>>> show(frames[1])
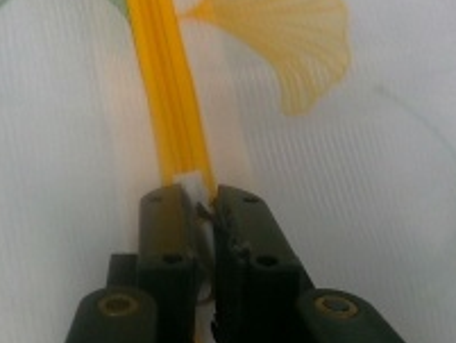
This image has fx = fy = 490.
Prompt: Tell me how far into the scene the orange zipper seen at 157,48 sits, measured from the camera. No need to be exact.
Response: 10 cm

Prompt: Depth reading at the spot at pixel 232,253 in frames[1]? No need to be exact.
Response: 8 cm

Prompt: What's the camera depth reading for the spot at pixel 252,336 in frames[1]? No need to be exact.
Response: 8 cm

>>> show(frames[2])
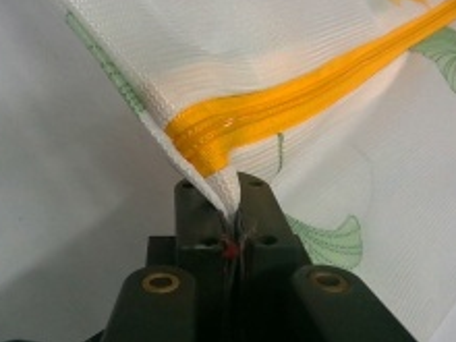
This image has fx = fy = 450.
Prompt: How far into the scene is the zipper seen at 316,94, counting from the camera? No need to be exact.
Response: 18 cm

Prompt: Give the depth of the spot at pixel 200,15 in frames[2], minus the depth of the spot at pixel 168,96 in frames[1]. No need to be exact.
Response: 6 cm

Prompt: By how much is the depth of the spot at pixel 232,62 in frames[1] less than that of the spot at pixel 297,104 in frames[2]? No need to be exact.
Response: 5 cm

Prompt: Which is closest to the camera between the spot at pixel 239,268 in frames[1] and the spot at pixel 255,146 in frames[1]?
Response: the spot at pixel 239,268 in frames[1]

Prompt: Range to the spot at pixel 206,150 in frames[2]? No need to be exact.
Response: 11 cm

